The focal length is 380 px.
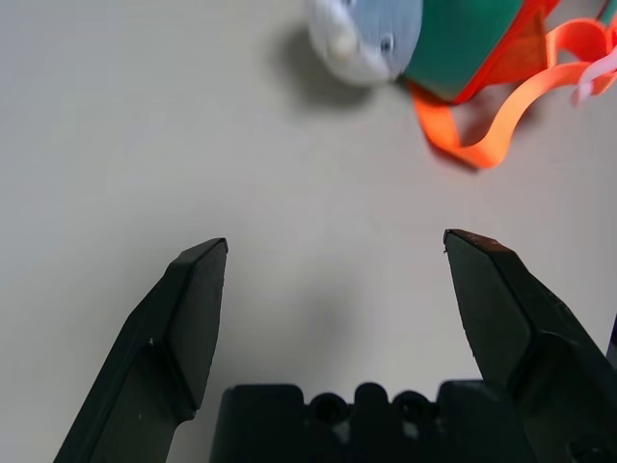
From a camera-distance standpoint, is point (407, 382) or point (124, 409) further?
point (407, 382)

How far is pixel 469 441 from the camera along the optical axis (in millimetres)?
57

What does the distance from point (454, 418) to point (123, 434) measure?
56 mm

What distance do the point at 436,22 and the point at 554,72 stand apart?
3.29 inches

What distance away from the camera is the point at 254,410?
63 millimetres

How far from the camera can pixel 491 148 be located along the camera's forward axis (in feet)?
0.831

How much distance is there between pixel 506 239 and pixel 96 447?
257 millimetres

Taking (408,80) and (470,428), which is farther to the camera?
(408,80)

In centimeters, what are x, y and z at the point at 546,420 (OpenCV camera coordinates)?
(4.6, 3.7, 7.5)

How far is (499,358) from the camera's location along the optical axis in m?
0.087

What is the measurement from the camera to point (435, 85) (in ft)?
0.888

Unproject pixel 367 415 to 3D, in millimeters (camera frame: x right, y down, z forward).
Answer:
(9, 29, 61)

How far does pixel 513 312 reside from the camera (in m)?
0.083

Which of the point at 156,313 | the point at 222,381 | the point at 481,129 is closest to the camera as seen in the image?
the point at 156,313

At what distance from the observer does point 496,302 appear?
0.091 metres

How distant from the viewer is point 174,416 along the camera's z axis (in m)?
0.085

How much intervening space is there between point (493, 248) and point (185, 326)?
0.081 m

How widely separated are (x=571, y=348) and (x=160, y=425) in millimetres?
82

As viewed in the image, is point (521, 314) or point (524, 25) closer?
point (521, 314)

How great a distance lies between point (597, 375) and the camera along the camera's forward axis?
0.211 feet

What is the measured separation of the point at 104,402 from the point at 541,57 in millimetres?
273

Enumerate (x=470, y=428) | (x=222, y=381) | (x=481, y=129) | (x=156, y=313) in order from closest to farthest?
1. (x=470, y=428)
2. (x=156, y=313)
3. (x=222, y=381)
4. (x=481, y=129)

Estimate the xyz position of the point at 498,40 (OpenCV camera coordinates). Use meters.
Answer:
(0.109, -0.112, 0.221)
